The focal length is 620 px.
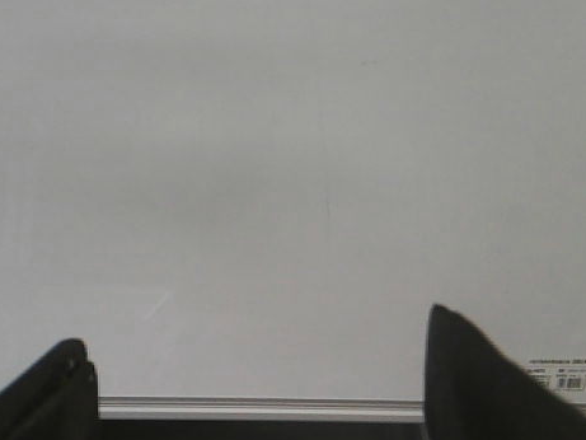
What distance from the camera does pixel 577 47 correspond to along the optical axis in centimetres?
39.2

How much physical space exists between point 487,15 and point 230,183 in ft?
0.609

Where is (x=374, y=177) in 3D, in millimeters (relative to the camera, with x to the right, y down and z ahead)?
(53, -28, 412)

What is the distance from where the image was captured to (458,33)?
384 millimetres

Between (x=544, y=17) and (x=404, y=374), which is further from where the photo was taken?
(x=404, y=374)

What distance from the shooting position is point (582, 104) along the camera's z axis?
1.329 feet

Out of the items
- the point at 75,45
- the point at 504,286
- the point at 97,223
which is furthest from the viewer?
the point at 504,286

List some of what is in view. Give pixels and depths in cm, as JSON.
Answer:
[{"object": "small sticker", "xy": [562, 377], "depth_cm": 47.9}, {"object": "whiteboard", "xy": [231, 197], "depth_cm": 40.9}]

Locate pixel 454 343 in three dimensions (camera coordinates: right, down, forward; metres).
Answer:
(0.027, 0.020, 0.106)

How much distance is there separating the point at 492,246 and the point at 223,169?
0.190 metres

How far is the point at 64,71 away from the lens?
37.2 cm

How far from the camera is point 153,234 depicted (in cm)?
41.3

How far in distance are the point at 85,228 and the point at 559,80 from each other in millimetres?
315

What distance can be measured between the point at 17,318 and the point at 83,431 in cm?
36.1

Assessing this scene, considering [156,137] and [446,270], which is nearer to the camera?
[156,137]

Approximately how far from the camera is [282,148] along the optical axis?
1.313ft

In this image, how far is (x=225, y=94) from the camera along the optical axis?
385 mm

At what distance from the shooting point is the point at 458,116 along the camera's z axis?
0.402m
